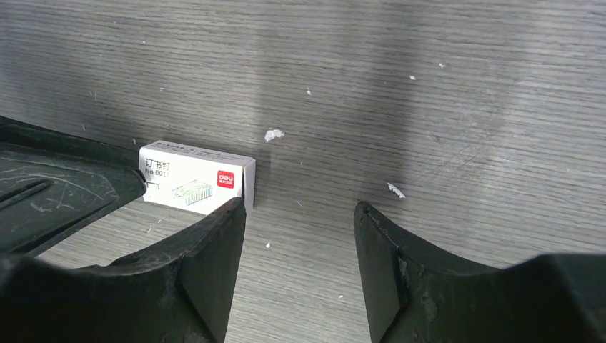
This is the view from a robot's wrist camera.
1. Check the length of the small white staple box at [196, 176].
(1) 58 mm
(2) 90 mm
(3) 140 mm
1
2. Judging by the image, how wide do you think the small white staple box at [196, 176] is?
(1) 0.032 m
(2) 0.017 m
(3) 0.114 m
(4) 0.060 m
1
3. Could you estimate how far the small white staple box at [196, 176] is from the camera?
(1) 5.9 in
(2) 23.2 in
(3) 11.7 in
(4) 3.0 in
1
